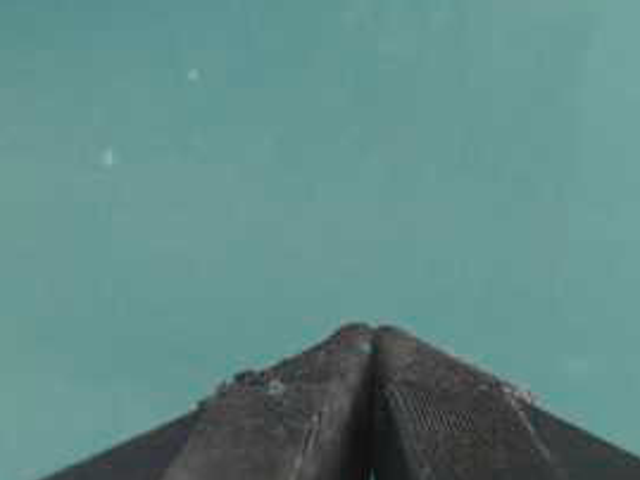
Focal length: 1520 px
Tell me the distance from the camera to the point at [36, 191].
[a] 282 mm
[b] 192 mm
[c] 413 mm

c

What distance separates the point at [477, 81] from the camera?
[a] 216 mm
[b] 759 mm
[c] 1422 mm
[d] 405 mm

d

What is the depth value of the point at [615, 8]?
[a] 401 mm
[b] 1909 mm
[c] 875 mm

a

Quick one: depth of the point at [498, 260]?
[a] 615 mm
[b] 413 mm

b

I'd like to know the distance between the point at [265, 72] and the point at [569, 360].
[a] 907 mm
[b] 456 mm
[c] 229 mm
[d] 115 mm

d

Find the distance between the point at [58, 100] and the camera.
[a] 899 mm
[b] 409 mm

b

